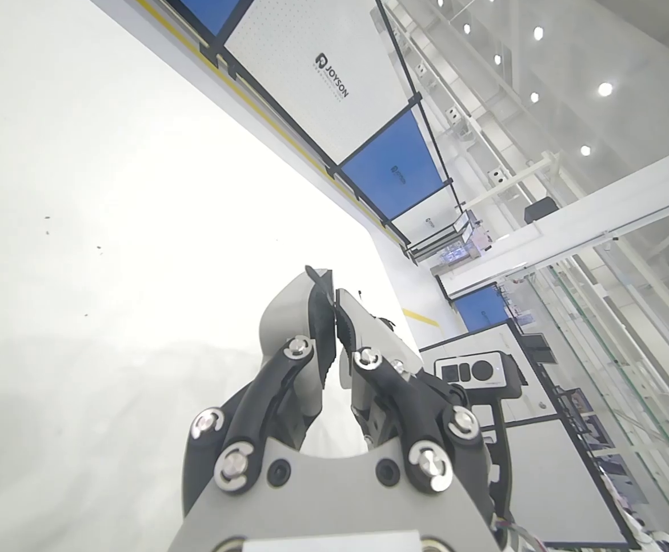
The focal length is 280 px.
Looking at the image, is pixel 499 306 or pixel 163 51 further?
pixel 499 306

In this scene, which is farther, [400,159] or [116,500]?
[400,159]

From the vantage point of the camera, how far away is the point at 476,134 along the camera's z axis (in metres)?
5.086

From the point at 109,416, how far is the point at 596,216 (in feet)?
14.980

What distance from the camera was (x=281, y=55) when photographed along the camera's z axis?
1993 mm

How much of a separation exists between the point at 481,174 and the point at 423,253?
2.334 m

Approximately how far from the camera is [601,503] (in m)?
0.676

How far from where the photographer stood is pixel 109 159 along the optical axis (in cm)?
21.3

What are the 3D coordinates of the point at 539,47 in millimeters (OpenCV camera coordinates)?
(3096, -3462, 3955)

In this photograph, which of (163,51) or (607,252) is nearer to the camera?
(163,51)

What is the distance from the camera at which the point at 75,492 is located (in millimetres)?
112

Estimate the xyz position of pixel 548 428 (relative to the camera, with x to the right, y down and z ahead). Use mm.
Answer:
(698, 497, 802)

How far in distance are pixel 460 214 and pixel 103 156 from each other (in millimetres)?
4265

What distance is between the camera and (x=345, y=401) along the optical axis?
0.312m

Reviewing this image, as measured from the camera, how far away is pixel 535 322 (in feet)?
14.798

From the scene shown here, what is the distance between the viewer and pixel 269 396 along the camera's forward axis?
0.250 ft

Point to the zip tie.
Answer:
[315, 274]

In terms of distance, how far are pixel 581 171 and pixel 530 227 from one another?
64.47 inches
